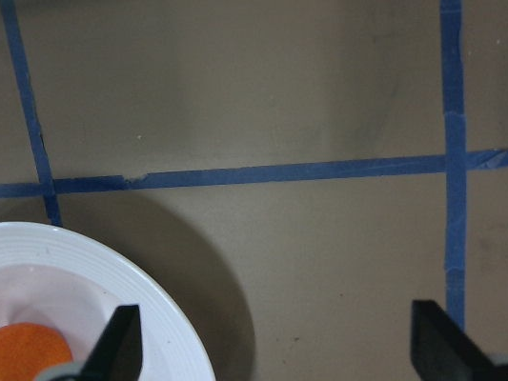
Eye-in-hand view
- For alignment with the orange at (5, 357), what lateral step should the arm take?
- left 15.6 cm
